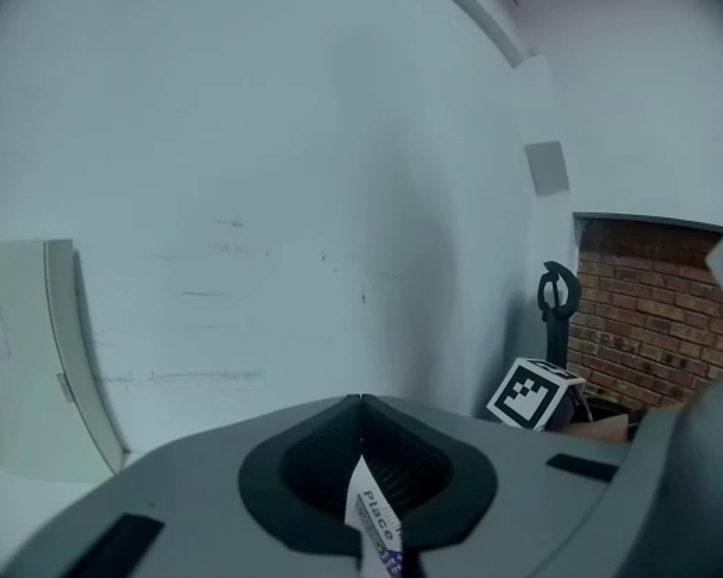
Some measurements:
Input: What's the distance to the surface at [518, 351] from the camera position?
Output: Roughly 86.7 centimetres.
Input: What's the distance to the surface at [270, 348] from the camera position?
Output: Roughly 28.3 centimetres.
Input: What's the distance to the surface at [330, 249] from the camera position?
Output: Roughly 30.9 centimetres.
